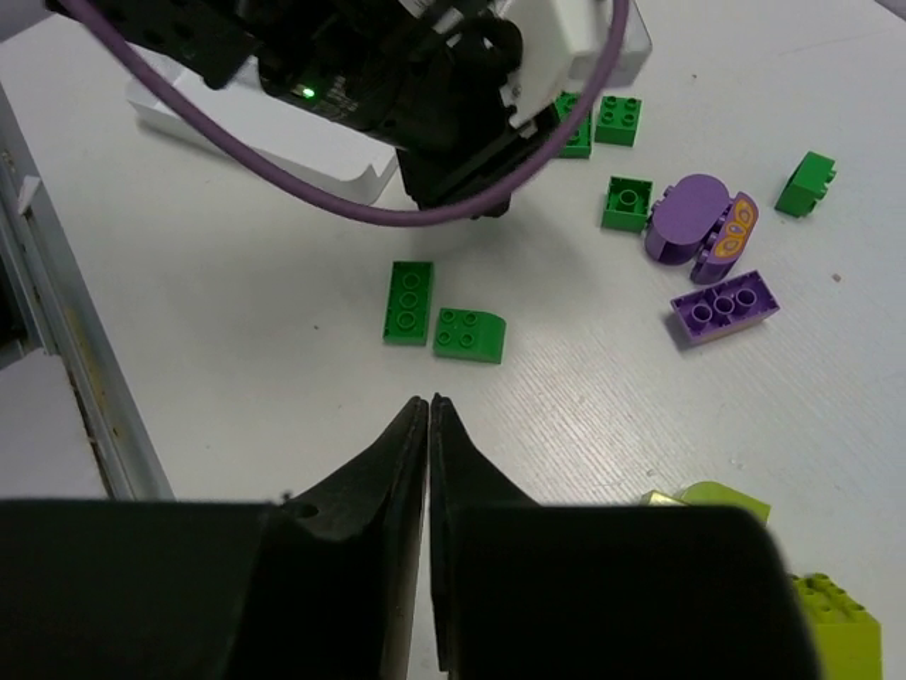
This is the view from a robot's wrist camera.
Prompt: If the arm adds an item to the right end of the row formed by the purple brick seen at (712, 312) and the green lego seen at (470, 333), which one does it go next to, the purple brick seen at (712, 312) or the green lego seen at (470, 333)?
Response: the purple brick

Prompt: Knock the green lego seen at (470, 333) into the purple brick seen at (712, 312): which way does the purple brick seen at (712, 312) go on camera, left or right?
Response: right

